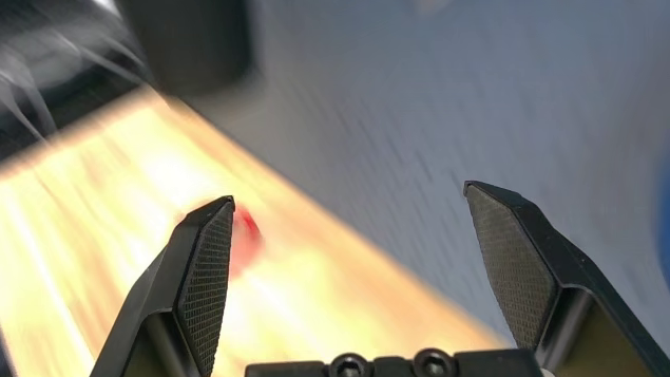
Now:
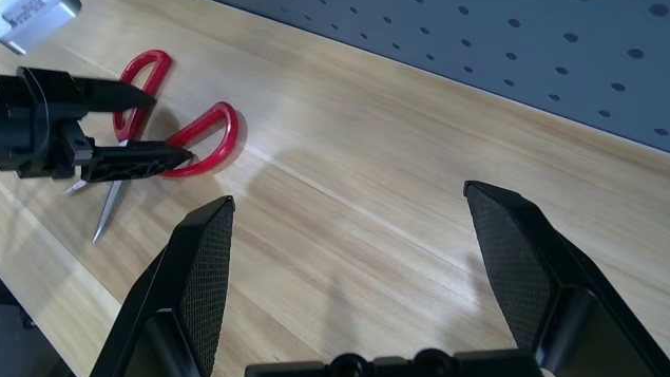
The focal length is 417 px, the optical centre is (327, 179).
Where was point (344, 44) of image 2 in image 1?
[335, 222]
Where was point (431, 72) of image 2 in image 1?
[392, 263]
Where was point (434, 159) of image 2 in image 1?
[379, 330]
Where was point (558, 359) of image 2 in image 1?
on the gripper
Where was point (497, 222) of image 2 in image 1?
on the gripper
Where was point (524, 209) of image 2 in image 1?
on the gripper
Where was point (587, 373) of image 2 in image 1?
on the gripper
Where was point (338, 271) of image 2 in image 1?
out of view
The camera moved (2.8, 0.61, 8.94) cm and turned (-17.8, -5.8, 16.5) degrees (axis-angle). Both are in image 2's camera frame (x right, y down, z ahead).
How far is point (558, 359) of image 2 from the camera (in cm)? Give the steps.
In image 1: it moves with the camera, so can't triangulate
Depth by eye ≈ 8.6 cm
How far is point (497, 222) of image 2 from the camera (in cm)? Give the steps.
In image 1: it moves with the camera, so can't triangulate
Depth by eye ≈ 10.7 cm
